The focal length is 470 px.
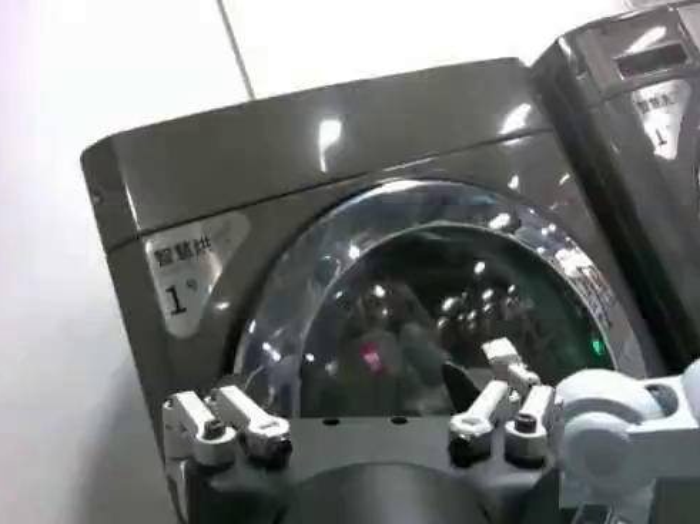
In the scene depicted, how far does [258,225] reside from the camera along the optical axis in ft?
1.77

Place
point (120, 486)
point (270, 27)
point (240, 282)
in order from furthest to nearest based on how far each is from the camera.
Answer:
point (270, 27), point (120, 486), point (240, 282)

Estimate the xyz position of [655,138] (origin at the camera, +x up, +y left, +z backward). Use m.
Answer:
(0.187, -0.463, -0.726)

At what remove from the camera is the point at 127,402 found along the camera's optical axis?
1.10 meters

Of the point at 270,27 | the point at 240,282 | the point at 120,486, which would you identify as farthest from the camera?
the point at 270,27

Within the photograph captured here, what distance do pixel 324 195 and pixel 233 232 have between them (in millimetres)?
117

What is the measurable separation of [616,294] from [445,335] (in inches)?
9.80

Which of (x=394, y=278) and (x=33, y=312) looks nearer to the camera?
(x=394, y=278)

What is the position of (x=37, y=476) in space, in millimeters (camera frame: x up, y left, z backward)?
(-476, 694, -1011)

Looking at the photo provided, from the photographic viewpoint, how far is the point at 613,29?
0.77 metres

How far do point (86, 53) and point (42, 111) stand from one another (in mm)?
212

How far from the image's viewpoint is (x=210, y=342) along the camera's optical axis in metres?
0.50

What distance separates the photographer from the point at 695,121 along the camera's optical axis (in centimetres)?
75.2

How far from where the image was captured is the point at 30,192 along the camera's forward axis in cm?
115.2

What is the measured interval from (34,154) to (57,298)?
38.7 centimetres

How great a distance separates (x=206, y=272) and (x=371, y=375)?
23.1 centimetres

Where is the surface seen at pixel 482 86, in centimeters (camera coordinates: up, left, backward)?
(25.1, -18.8, -67.6)

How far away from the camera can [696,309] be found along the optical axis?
67.9 cm

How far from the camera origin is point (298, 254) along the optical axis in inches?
20.94

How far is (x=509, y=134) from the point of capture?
0.67 metres

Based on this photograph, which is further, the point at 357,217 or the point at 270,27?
the point at 270,27

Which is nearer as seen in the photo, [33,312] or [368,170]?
[368,170]

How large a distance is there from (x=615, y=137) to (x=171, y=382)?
707 mm
